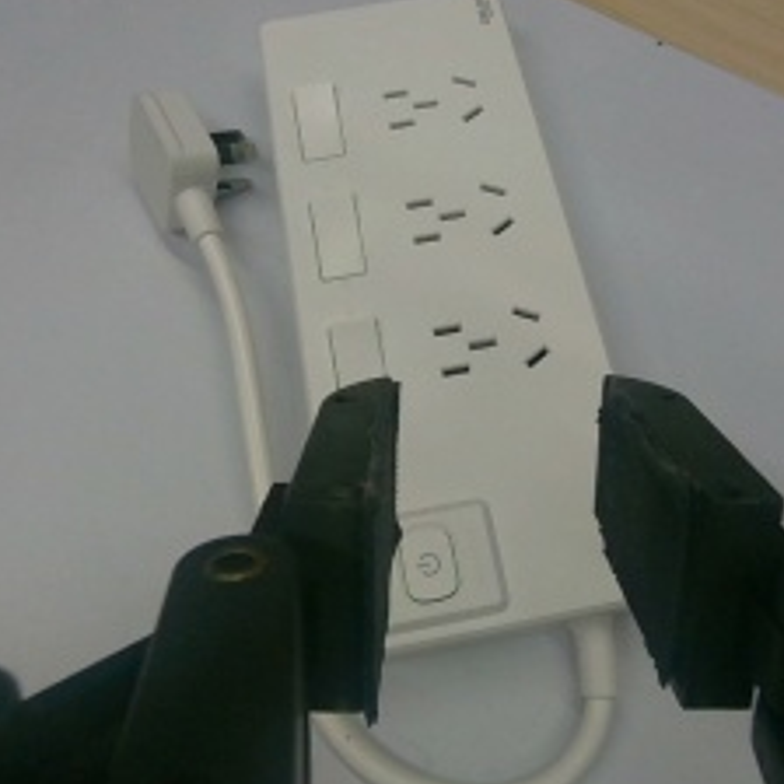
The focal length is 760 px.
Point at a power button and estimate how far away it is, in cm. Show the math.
Position in the image: (425, 554)
Opposite edges: (428, 526), (428, 600)
Span in pixels = 600 − 526 = 74 px
Physical span ≈ 1.8 cm
Depth = focal length × physical span ÷ span in pixels = 760 × 1.8 ÷ 74 = 18.5 cm
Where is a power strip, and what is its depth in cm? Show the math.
Position in the image: (442, 292)
Opposite edges: (303, 341), (586, 294)
Span in pixels = √((586 − 303)² + (341 − 294)²) = 287 px
Physical span ≈ 8.3 cm
Depth = focal length × physical span ÷ span in pixels = 760 × 8.3 ÷ 287 = 22.0 cm
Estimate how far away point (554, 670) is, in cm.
20.5
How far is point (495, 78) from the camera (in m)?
0.25
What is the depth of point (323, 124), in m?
0.25
